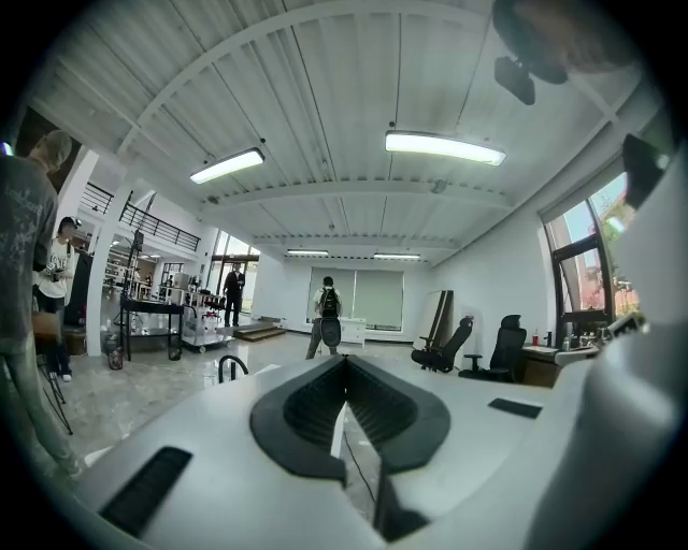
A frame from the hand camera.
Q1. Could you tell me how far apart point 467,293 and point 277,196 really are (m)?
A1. Approximately 4.45 metres.

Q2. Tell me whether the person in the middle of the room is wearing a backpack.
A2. Yes, the person in the middle is wearing a backpack.

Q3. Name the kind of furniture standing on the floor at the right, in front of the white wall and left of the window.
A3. black office chairs

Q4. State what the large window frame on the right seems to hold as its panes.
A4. glass

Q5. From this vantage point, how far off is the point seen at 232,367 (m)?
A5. Approximately 0.85 metres.

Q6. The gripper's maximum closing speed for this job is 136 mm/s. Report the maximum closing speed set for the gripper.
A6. 136 mm/s

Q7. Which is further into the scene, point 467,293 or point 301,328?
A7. Point 301,328.

